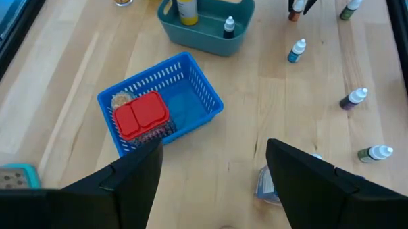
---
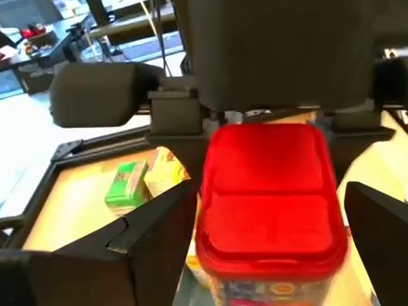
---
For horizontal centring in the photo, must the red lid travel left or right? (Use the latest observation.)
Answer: left
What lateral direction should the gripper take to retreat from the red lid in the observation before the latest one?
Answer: right
